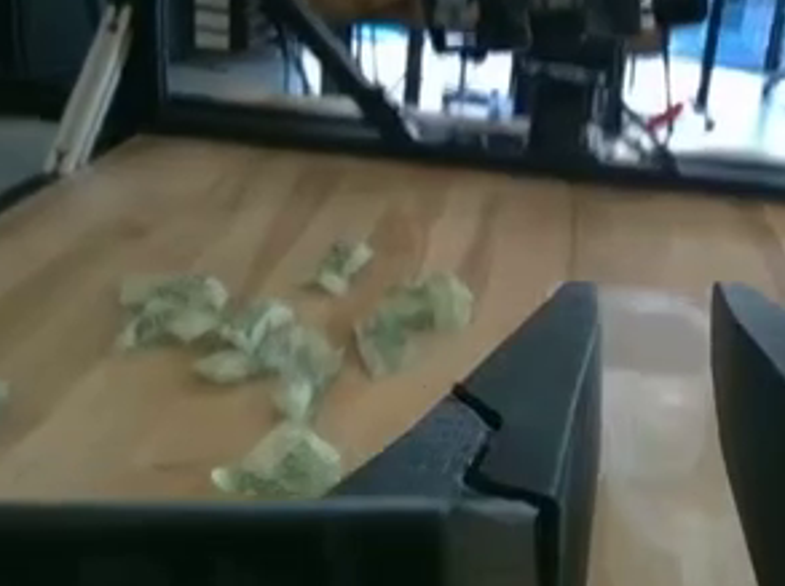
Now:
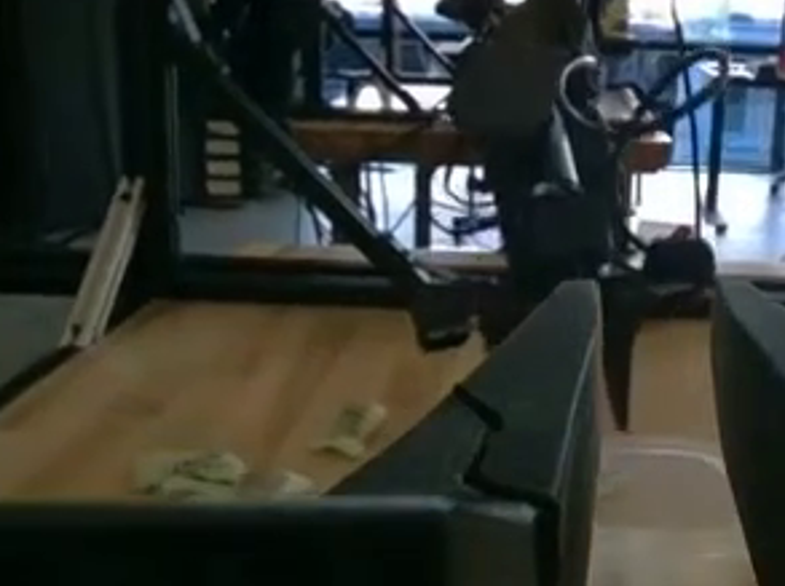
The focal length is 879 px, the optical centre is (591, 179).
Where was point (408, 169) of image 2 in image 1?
[400, 36]
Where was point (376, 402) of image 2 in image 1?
[363, 244]
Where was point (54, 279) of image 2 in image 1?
[38, 106]
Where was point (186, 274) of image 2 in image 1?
[172, 112]
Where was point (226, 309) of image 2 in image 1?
[213, 148]
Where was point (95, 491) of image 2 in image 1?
[79, 304]
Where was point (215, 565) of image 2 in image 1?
on the gripper
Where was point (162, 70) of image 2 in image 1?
out of view
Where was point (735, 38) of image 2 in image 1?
out of view
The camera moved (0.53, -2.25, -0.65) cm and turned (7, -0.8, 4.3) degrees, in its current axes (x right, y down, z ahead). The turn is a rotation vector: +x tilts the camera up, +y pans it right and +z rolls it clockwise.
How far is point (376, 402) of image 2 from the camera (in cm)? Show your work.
In image 1: (363, 244)
Lens distortion: small
Corrected for the turn = (363, 244) rotated by (-7, 0.8, -4.3) degrees = (382, 370)
Shift in y = 370 − 402 = -32 px
Pixels from centre = 370 − 179 = 191 px
Depth = (focal length × move down − pixels from centre × move ahead) ÷ shift = (879 × (-2.25) − 191 × (-0.65)) ÷ (-32) = (-1977.75 − (-124.15)) ÷ (-32) = -1853.6 ÷ (-32) = 57.9 cm
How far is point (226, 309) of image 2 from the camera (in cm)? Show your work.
In image 1: (213, 148)
Lens distortion: small
Corrected for the turn = (213, 148) rotated by (-7, 0.8, -4.3) degrees = (228, 283)
Shift in y = 283 − 309 = -26 px
Pixels from centre = 283 − 179 = 104 px
Depth = (focal length × move down − pixels from centre × move ahead) ÷ shift = (879 × (-2.25) − 104 × (-0.65)) ÷ (-26) = (-1977.75 − (-67.6)) ÷ (-26) = -1910.15 ÷ (-26) = 73.5 cm
